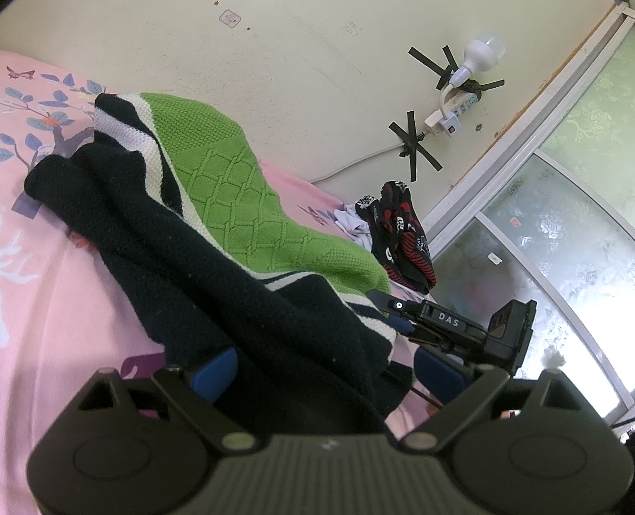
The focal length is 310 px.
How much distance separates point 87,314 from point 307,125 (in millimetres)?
516

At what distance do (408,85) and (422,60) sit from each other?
68 millimetres

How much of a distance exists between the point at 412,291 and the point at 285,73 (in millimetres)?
459

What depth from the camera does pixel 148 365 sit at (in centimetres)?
14.1

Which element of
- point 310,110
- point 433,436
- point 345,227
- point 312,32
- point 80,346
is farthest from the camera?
point 345,227

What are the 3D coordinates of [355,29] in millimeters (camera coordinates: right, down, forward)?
(63, -416, 440)

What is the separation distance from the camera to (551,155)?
629mm

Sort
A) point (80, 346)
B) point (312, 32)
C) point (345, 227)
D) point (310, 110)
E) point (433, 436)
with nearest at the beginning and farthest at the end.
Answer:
point (433, 436)
point (80, 346)
point (312, 32)
point (310, 110)
point (345, 227)

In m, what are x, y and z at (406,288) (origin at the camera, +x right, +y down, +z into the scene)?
(0.163, 0.056, 0.549)

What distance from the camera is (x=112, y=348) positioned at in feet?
0.43

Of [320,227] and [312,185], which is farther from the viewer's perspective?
[312,185]

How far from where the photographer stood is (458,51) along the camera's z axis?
1.697ft

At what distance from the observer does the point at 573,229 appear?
0.55 meters

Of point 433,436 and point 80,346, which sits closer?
point 433,436

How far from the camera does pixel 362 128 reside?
1.950ft

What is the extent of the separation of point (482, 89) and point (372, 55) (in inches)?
12.72

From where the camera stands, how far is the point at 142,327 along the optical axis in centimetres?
15.4

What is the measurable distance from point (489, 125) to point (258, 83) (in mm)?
617

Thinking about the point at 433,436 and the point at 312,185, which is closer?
the point at 433,436

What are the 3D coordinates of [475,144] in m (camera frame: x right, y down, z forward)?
(0.428, -0.318, 0.723)

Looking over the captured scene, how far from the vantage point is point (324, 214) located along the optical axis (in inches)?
24.42

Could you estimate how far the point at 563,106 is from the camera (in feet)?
1.97

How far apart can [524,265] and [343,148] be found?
50.8 cm
